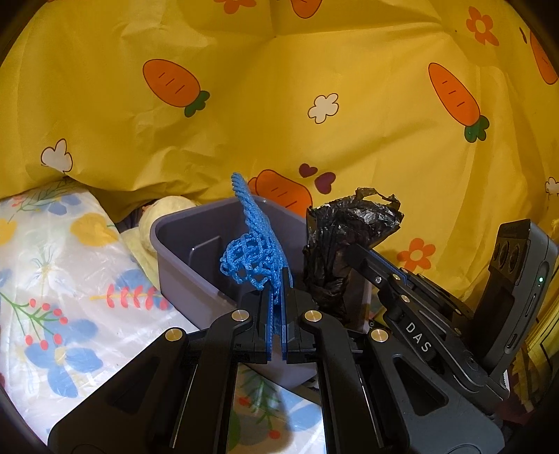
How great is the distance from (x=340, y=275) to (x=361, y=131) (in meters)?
0.29

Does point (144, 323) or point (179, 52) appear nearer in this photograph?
point (144, 323)

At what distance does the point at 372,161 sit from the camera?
36.8cm

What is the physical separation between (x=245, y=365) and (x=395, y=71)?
1.651ft

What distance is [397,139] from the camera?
12.87 inches

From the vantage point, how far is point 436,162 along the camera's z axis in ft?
0.99

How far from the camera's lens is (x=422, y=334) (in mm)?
77

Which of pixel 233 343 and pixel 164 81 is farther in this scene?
pixel 164 81

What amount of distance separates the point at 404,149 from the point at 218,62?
1.323ft

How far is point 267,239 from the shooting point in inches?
4.83

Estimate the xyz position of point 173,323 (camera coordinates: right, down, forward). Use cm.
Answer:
(-10.8, 10.5, 18.4)

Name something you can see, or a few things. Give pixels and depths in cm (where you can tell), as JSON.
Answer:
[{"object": "blue foam net", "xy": [252, 250]}, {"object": "grey-purple bin", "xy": [182, 258]}, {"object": "black bag", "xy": [335, 241], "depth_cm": 16.9}, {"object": "yellow carrot-print cloth", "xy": [280, 105], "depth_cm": 40.0}, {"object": "floral plastic sheet", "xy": [59, 265]}]

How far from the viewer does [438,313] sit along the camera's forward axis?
0.306 feet

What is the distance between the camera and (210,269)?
1.094ft

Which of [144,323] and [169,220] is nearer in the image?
[144,323]

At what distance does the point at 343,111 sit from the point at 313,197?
19.2cm

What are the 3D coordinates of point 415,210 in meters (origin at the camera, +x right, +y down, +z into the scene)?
(0.271, -0.024, 0.353)

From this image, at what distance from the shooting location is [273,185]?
44.7 centimetres
